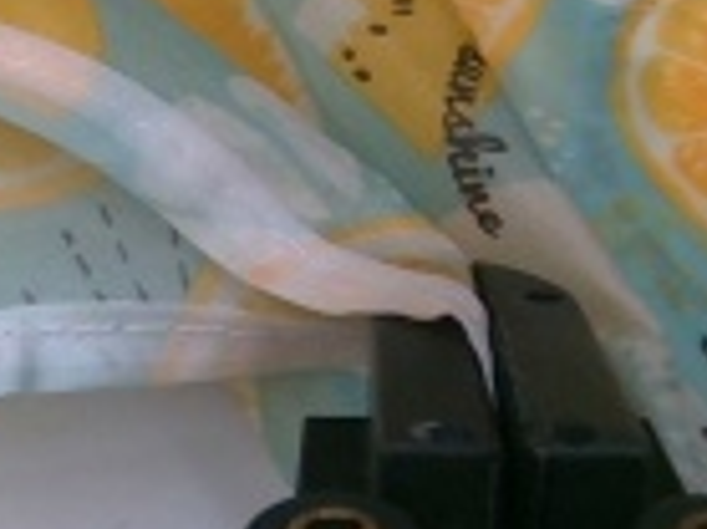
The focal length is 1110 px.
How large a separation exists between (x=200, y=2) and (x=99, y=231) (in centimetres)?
3.3

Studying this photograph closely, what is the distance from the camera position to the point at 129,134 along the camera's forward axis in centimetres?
8.6

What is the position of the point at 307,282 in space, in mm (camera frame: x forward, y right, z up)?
(91, -4, -1)

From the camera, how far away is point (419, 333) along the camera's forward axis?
0.298 ft

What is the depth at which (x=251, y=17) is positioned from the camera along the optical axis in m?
0.11

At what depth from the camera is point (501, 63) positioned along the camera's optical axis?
0.12m

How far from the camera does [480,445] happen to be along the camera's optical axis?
0.07m

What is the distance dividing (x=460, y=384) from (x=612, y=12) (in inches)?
2.66

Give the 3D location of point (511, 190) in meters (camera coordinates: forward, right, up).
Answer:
(0.110, 0.016, 0.007)

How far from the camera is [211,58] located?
96 mm

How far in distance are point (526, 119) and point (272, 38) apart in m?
0.03

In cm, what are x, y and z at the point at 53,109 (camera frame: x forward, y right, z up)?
(8.4, -2.3, 1.2)

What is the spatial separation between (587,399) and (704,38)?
0.07 meters

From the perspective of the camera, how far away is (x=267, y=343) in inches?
3.70

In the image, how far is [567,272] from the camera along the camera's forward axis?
108 mm

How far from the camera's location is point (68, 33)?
3.44 inches

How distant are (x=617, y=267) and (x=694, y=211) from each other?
0.039 ft

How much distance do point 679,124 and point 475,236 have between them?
0.103 ft
